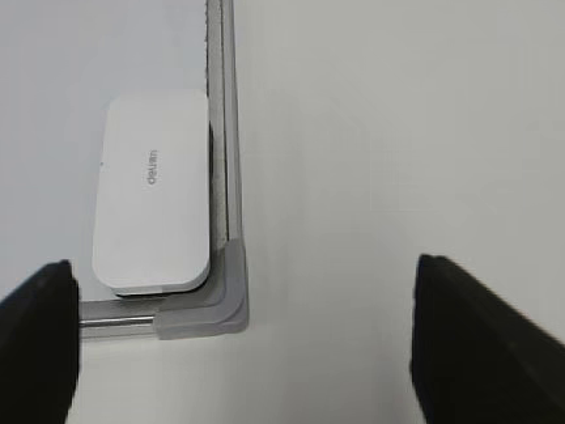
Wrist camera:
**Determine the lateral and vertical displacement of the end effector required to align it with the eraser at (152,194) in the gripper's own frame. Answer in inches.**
1.8 inches left and 3.3 inches down

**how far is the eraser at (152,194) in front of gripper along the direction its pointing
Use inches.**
8.5 inches

